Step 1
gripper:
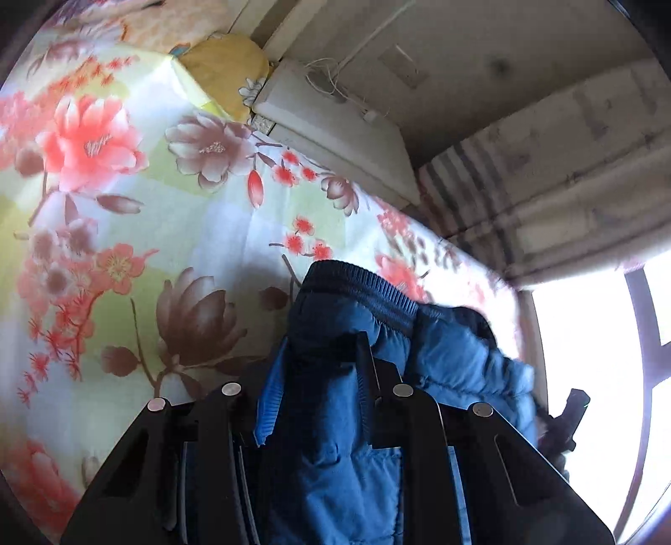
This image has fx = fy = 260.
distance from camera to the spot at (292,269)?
17.2 cm
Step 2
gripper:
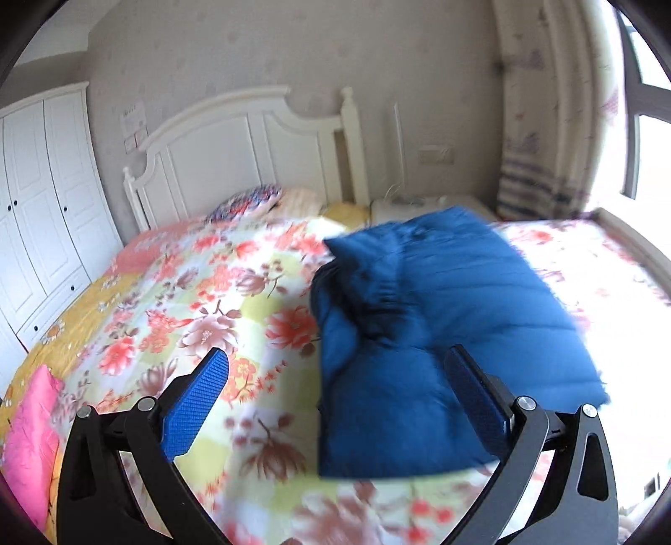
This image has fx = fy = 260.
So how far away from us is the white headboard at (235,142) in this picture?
108.2 cm
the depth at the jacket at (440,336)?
16.2 cm
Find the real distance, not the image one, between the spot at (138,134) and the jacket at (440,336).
190.7 cm
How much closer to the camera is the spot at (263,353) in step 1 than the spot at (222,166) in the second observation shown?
101.7 cm
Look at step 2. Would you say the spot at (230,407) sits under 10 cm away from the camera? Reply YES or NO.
NO
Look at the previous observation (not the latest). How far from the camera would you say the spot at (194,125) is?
15.3 cm
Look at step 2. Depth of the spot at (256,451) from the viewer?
19.9 cm
